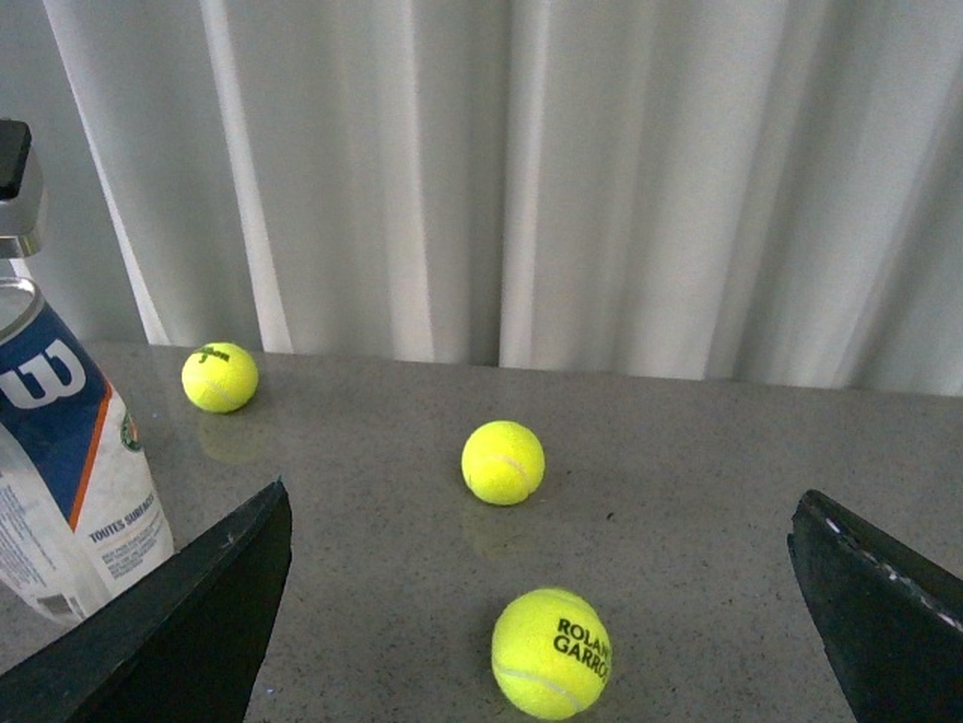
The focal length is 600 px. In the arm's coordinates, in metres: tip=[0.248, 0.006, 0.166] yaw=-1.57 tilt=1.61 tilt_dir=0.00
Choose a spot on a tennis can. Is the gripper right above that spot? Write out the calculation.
Tennis can: at (60, 482)
Where the gripper would land: below the picture
Error right in the picture ~ -0.198 m
Error up in the picture ~ 0.132 m
Picture right, in the arm's axes = (cos(yaw), sin(yaw)) = (cos(-1.57), sin(-1.57)) = (0.001, -1.000)
Picture up, in the arm's axes = (-sin(yaw), cos(yaw)) = (1.000, 0.001)
Move = error right * picture right + error up * picture up = -0.198 * (0.001, -1.000) + 0.132 * (1.000, 0.001) = (0.132, 0.198) m
Target = tip + move = (0.248, 0.006) + (0.132, 0.198) = (0.380, 0.204) m
Length of the move = sqrt(0.132**2 + 0.198**2) = 0.238 m
Lined up (within 0.02 m)? 0.238 >= 0.02, so no
